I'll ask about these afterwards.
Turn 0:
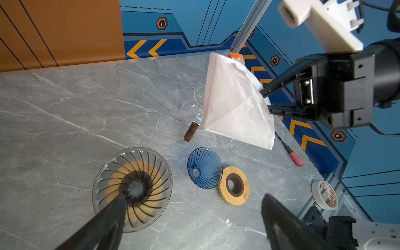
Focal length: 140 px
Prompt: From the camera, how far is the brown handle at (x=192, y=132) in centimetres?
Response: 39.8 cm

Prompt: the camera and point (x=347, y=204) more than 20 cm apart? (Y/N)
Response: Y

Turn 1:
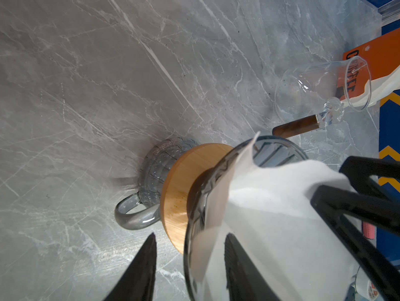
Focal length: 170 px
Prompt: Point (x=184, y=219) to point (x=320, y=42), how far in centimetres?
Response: 47.9 cm

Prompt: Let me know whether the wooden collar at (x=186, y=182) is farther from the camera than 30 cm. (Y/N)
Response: N

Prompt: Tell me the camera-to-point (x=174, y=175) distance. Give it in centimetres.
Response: 14.0 cm

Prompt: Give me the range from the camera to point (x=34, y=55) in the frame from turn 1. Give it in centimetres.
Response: 17.2 cm

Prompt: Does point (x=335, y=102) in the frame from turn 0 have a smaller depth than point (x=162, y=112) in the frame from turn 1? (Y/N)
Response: Y

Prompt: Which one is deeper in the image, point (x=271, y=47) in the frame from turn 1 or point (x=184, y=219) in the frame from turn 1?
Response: Point (x=271, y=47) in the frame from turn 1

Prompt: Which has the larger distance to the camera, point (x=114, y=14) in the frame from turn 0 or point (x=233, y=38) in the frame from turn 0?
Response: Point (x=233, y=38) in the frame from turn 0

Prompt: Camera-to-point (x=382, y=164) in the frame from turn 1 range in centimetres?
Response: 11.1 cm

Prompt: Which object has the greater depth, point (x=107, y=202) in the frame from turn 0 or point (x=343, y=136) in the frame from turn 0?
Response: Point (x=343, y=136) in the frame from turn 0

